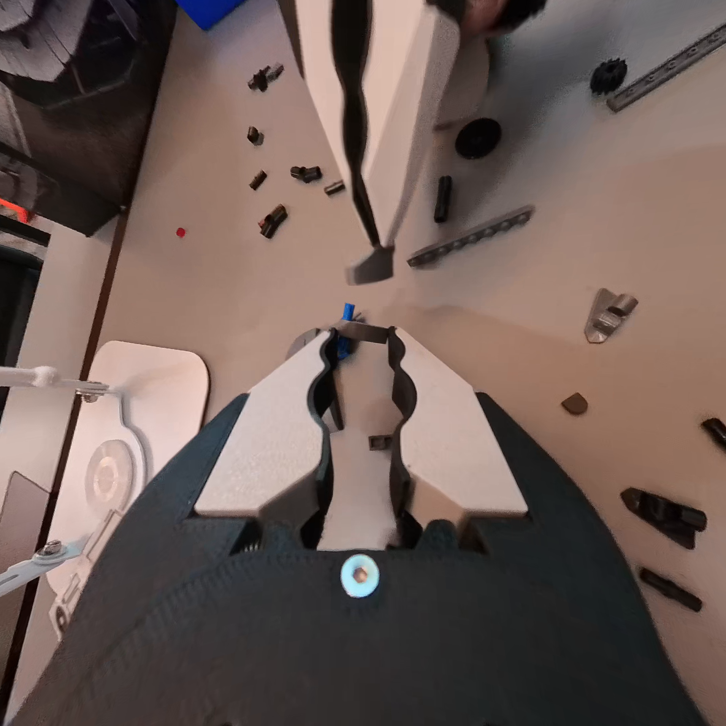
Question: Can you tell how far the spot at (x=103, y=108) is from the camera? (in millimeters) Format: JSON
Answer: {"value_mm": 302}

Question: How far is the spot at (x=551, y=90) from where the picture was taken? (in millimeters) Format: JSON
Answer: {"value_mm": 162}

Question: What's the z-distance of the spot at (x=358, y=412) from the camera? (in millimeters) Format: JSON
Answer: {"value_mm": 180}

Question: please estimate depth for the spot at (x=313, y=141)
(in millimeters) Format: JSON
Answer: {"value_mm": 228}

